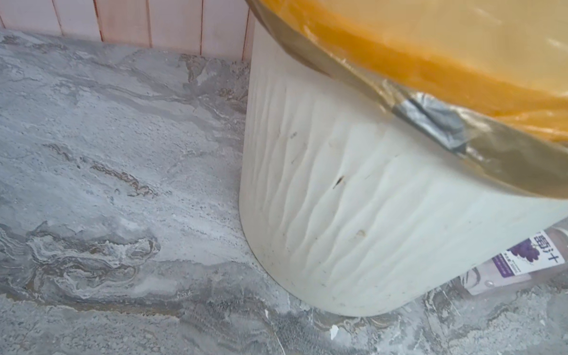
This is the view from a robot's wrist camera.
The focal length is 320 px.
distance from the spot at (288, 285) to the purple grape label near (520, 259) is roughly 9 in
The range from the camera to the spot at (345, 231) is 8 in.
The distance separating the spot at (113, 185) and the spot at (345, 231) is roughly 9 in.
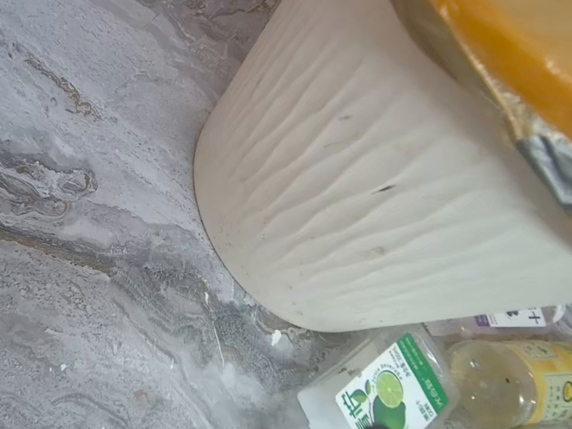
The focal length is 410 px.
distance from the spot at (372, 125) to the spot at (367, 298) is roughly 4 in
The range from the camera to the spot at (469, 371) is 16 in.
The distance separating the spot at (98, 405) and the spot at (30, 37) is roughly 10 in.
